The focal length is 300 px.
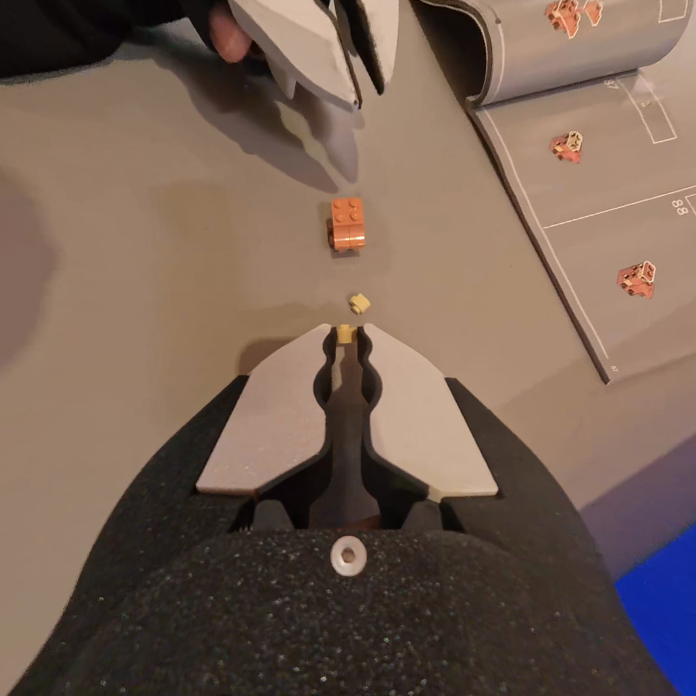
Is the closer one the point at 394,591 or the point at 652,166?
the point at 394,591

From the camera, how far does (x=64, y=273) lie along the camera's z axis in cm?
16.5

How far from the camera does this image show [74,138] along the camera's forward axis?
186mm

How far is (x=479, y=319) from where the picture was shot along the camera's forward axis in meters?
0.17

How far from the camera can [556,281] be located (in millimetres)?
173

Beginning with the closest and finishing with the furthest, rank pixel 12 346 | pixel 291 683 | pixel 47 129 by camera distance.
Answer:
pixel 291 683 → pixel 12 346 → pixel 47 129

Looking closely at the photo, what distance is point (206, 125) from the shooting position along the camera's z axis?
192 millimetres

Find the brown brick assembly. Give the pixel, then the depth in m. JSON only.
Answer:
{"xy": [347, 226], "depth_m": 0.156}

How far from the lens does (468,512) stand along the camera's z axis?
0.06m

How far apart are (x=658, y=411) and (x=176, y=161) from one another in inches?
12.17

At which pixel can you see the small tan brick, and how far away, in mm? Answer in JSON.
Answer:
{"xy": [346, 334], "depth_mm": 159}

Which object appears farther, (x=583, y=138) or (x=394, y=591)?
(x=583, y=138)

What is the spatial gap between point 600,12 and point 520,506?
0.27m

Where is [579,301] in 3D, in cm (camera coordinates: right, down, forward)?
(13.0, -2.6, 16.9)

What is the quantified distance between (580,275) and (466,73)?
16.1 cm

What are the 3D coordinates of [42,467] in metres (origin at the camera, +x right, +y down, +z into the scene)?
(-0.145, 0.057, 0.142)

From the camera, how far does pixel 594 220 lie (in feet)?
0.60

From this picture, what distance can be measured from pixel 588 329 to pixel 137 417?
9.53 inches

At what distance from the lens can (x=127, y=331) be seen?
0.16m

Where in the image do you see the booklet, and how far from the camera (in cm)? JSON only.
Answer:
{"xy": [609, 224], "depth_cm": 18.2}
